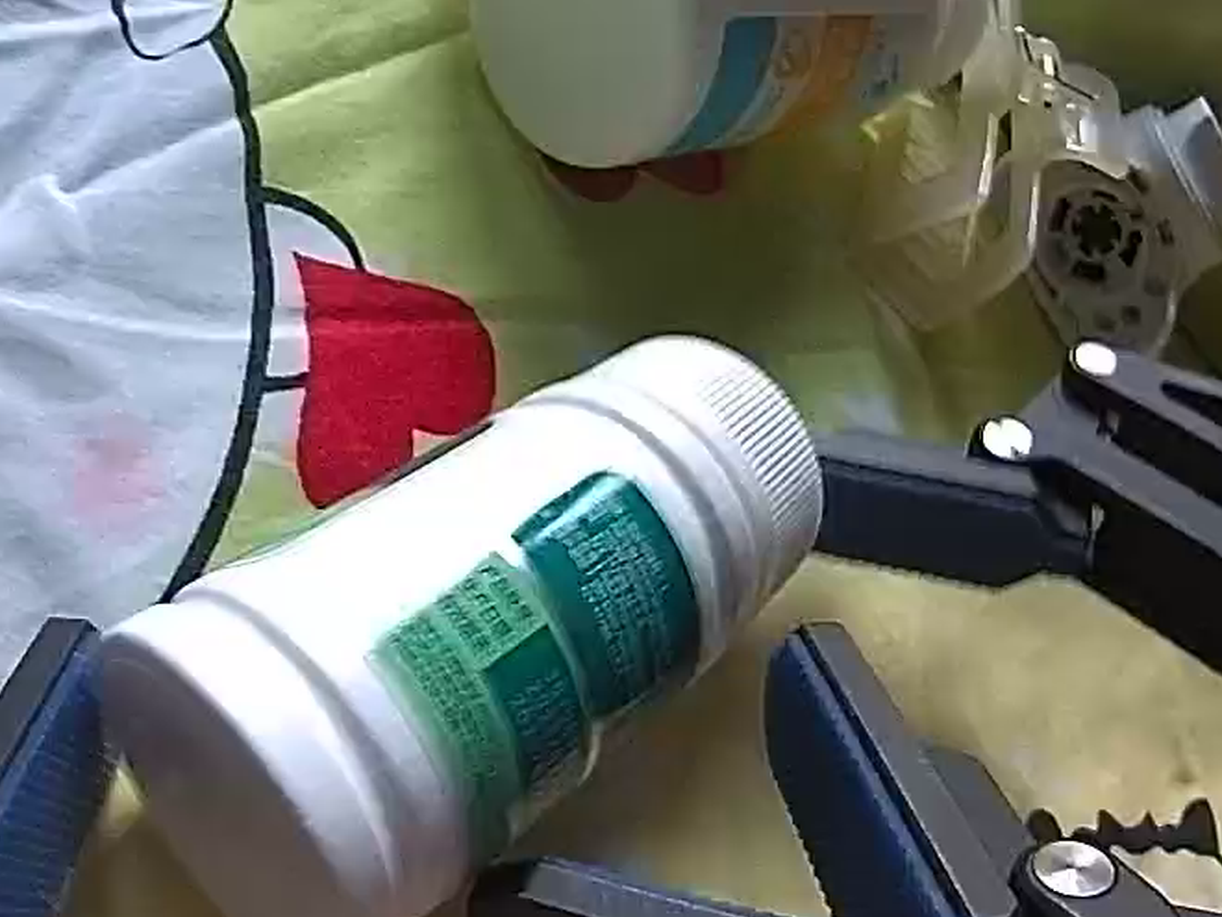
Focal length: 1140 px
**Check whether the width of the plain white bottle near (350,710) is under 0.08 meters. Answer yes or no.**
Yes

